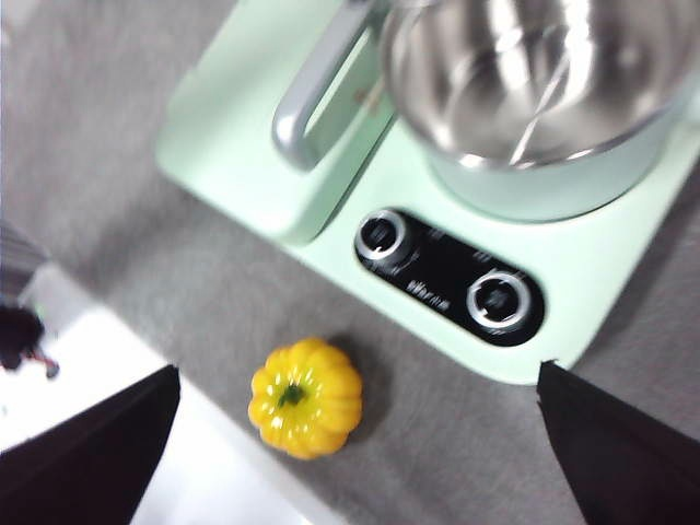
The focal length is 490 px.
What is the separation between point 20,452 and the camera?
82 mm

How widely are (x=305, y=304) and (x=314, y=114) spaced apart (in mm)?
162

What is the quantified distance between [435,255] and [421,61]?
0.390 ft

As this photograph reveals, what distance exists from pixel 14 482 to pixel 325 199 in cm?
28.5

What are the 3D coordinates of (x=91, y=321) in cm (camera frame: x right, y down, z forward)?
(-27.2, 6.1, 50.4)

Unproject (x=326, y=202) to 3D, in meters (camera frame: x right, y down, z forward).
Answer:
(-0.023, -0.041, 0.348)

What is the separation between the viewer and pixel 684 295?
0.316 meters

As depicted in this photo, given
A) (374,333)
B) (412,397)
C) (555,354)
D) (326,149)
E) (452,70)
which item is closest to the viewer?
(555,354)

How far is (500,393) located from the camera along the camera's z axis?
340 millimetres

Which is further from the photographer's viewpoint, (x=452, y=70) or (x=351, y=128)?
(x=351, y=128)

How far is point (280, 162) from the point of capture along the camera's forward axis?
34.9 centimetres

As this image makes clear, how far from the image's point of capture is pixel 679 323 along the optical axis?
312 millimetres

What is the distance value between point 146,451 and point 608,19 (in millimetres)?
296

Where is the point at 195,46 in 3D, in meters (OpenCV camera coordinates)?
(-0.183, -0.240, 0.554)

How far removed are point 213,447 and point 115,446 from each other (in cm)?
34.4

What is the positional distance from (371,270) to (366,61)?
0.466ft

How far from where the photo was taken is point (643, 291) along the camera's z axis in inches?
12.80

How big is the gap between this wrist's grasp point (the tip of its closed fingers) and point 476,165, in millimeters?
156

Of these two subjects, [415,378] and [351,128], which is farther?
[415,378]

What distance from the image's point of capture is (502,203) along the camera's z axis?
28.9 centimetres

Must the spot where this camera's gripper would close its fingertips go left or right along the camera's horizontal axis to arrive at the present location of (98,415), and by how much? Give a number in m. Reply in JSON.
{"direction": "left", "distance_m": 0.051}

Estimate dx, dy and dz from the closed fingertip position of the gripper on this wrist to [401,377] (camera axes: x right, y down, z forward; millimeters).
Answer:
(31, 58, 246)

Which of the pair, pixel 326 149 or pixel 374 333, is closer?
pixel 326 149

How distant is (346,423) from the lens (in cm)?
33.8

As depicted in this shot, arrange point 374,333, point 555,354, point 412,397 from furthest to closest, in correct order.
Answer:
point 374,333
point 412,397
point 555,354

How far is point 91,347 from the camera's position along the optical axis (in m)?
0.494

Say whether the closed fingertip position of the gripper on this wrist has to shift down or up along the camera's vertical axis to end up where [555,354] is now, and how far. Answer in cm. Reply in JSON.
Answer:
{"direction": "down", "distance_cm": 2.4}
